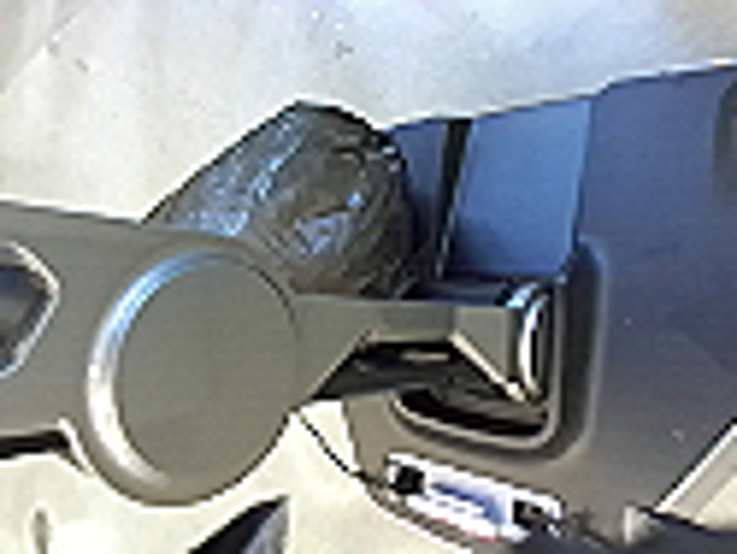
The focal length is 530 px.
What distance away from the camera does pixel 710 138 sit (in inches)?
19.81

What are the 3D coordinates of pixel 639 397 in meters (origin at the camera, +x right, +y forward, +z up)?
(0.258, 0.497, -0.116)

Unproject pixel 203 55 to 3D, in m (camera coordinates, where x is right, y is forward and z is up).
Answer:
(-0.466, 1.523, 0.628)

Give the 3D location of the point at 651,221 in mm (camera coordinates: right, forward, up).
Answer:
(284, 523, 56)

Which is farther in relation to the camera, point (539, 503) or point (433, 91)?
point (433, 91)

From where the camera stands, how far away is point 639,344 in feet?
1.662

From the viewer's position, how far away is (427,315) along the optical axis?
43.0cm

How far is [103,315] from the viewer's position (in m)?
0.238

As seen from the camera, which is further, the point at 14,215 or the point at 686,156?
the point at 686,156

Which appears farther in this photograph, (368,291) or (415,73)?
(415,73)

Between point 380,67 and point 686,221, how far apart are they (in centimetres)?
74.0

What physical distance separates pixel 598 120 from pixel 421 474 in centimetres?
46.6

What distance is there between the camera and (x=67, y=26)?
2.227 metres

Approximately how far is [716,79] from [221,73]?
1.256 m

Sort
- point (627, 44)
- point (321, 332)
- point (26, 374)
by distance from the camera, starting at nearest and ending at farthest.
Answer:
point (26, 374)
point (321, 332)
point (627, 44)

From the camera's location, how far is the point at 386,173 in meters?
0.583

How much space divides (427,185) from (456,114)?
28.6 cm

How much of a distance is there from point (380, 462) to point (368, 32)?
85.9 cm

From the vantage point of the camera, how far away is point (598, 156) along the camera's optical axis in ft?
1.869

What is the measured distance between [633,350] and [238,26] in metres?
1.317

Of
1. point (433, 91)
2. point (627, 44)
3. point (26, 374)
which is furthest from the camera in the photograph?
point (433, 91)

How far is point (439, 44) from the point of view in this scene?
0.988 meters

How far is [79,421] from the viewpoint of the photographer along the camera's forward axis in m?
0.235
